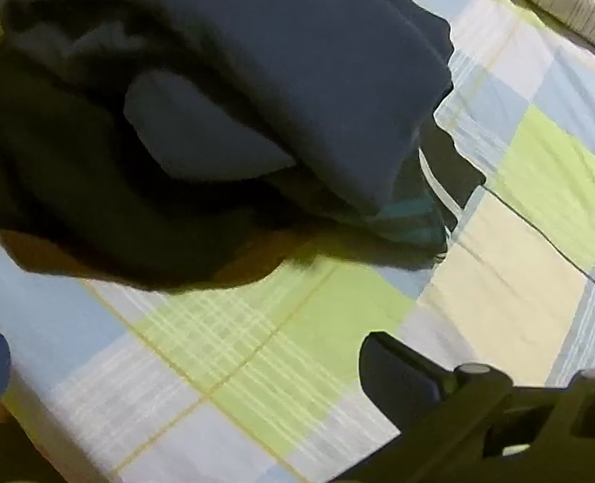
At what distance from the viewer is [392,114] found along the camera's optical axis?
0.377 metres

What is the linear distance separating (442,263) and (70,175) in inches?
12.10

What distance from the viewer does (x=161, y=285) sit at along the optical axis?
0.380 metres

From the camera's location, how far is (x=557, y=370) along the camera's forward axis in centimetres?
43.6

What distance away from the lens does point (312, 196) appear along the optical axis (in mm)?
367

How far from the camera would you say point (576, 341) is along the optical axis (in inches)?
17.86

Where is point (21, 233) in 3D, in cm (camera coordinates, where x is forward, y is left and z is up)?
(37.5, 20.4, 0.5)

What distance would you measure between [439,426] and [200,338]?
1.012ft

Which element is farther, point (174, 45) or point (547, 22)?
point (547, 22)

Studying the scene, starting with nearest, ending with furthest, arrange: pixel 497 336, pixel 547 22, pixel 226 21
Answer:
pixel 226 21
pixel 497 336
pixel 547 22

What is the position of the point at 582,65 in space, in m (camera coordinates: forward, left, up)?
(0.667, -0.407, 0.234)

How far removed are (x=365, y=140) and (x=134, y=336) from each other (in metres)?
0.204

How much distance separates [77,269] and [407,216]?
9.60 inches

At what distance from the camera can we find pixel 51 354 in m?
0.342

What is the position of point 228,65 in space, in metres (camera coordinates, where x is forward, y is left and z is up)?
(0.315, 0.039, 0.105)

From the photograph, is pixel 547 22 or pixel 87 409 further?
pixel 547 22

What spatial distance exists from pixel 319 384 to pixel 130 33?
26.9cm

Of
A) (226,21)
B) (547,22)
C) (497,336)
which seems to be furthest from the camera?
(547,22)

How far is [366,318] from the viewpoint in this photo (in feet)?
1.359

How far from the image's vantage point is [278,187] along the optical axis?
1.215 ft

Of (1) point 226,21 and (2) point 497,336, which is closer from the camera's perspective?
(1) point 226,21

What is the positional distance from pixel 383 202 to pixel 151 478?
235 millimetres

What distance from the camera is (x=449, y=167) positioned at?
0.504m
